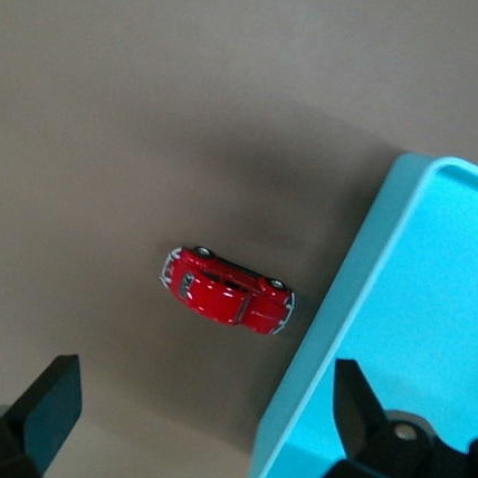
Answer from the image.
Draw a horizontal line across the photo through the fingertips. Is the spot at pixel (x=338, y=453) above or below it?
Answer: Below.
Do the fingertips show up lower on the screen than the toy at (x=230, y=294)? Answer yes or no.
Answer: Yes.
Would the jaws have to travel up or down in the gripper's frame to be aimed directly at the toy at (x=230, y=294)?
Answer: Down.
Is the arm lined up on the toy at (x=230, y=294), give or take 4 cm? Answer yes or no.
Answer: Yes.
